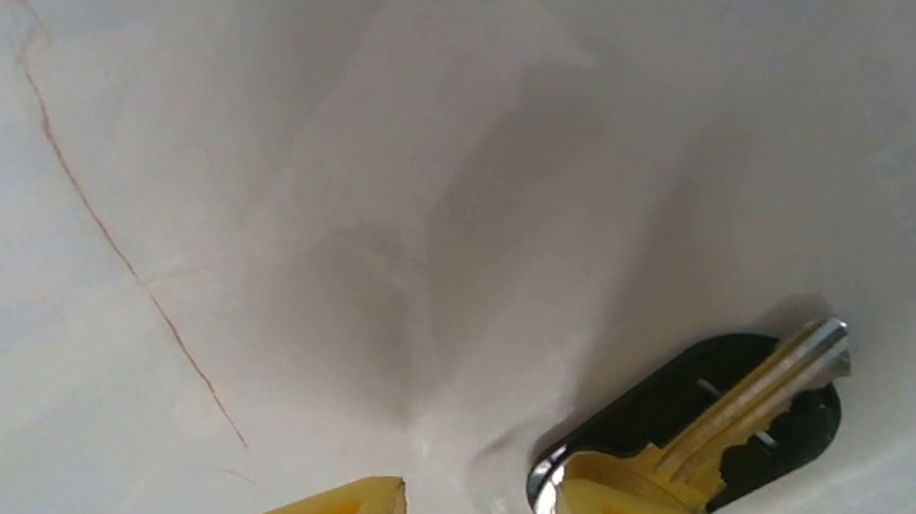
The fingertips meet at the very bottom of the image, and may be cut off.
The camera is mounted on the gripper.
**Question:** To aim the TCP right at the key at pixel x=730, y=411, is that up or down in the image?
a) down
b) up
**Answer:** b) up

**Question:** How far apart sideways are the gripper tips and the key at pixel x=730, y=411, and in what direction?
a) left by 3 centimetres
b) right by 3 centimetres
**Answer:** b) right by 3 centimetres

